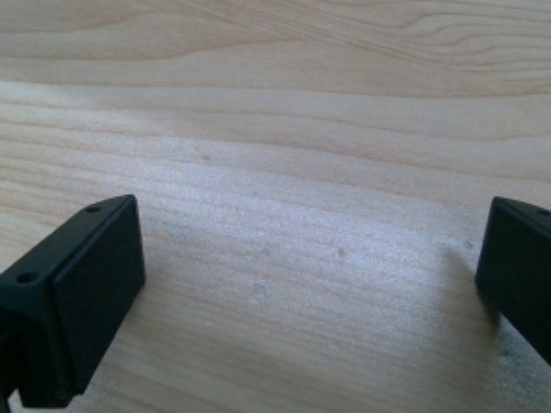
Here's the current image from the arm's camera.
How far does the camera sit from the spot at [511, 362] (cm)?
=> It's 9.2 cm away.
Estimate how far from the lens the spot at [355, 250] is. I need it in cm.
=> It's about 10.4 cm away.
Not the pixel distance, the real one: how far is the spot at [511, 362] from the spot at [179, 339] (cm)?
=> approx 7.7 cm
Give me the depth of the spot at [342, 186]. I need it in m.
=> It's roughly 0.112 m from the lens.
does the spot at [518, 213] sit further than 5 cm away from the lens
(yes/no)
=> Yes.
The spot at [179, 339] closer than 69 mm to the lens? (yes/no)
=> No.
